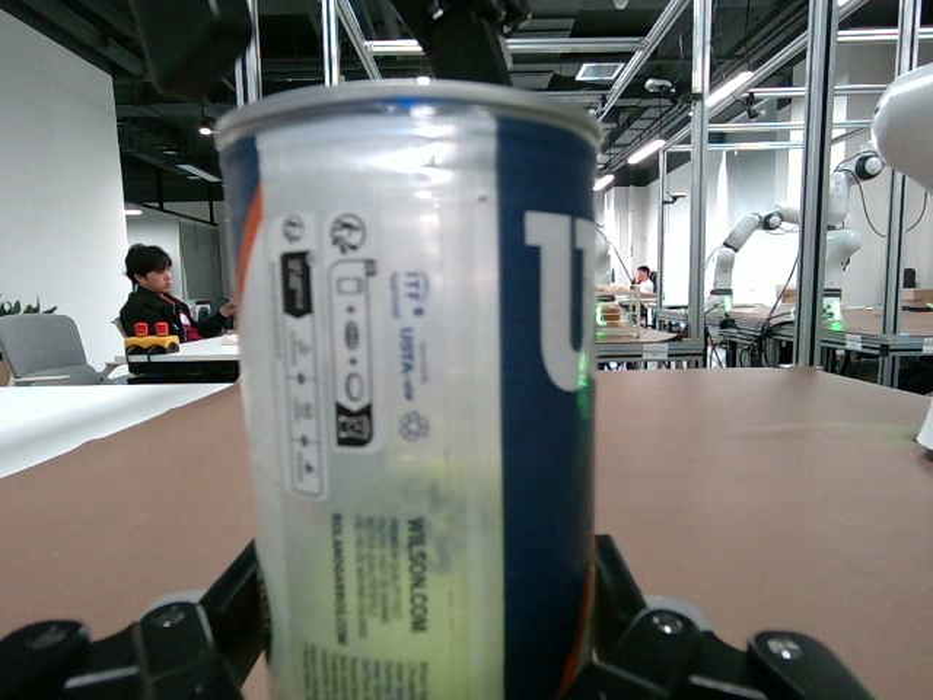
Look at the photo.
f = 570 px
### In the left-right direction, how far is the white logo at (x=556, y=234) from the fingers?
Right by 2.6cm

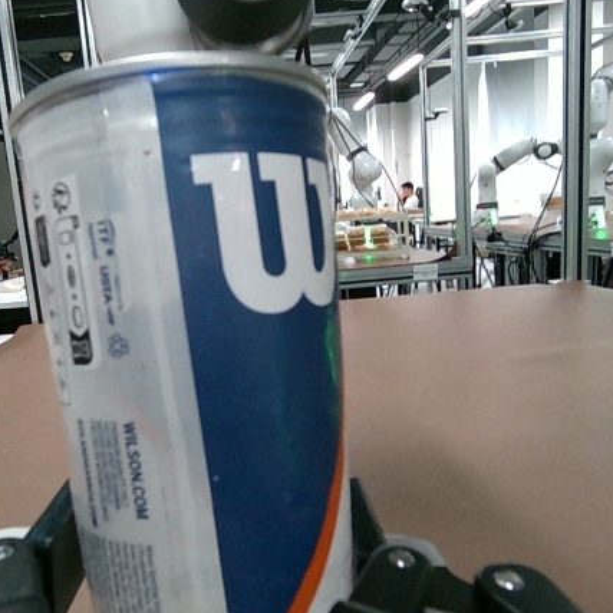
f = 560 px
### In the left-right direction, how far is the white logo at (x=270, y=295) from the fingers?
Right by 1.4cm

